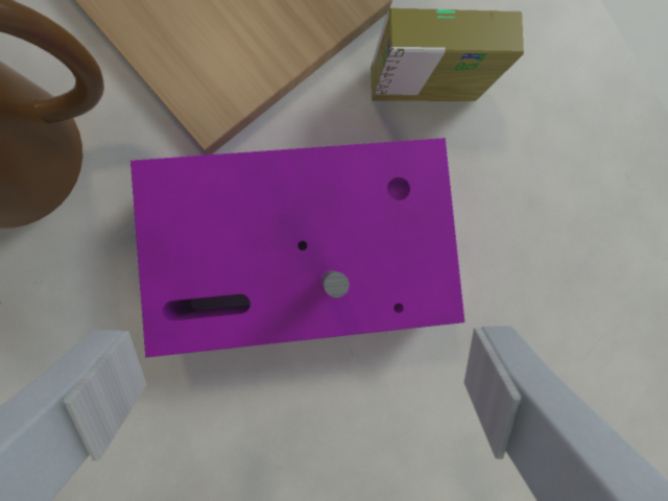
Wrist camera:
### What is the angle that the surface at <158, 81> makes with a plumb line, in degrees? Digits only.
90

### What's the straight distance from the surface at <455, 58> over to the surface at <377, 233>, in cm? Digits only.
8

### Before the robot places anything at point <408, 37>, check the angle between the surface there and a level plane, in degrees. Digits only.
0

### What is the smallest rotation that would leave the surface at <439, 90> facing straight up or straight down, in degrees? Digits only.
90

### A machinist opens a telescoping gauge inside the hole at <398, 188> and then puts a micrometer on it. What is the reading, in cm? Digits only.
1

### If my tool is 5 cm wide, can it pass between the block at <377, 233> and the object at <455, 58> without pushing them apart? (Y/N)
N

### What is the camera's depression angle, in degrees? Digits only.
85

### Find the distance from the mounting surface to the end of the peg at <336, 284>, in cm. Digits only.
3

